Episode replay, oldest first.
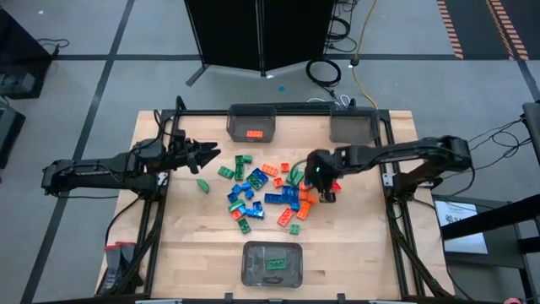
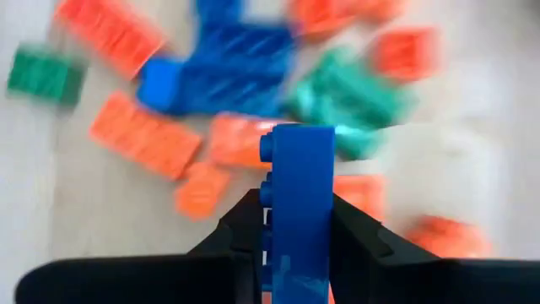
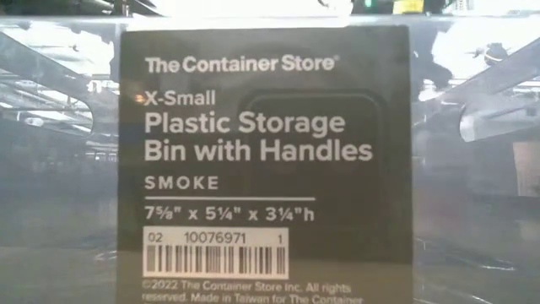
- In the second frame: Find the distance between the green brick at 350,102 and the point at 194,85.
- 10cm
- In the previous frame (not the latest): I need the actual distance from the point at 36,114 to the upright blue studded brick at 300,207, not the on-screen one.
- 20cm
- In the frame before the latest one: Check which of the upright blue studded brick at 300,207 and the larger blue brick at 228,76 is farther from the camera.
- the larger blue brick
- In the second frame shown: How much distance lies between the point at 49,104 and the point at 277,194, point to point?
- 19cm
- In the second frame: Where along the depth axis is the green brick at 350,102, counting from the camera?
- 17cm
